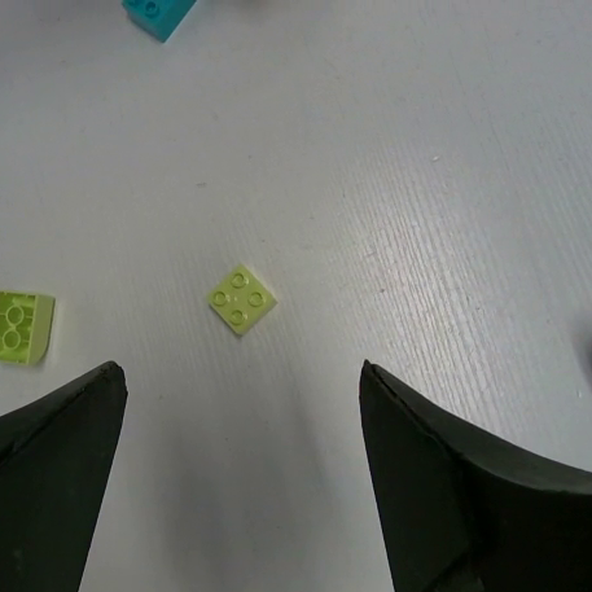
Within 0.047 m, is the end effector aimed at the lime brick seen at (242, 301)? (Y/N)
N.

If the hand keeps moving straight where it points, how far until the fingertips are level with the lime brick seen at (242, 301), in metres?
0.124 m.

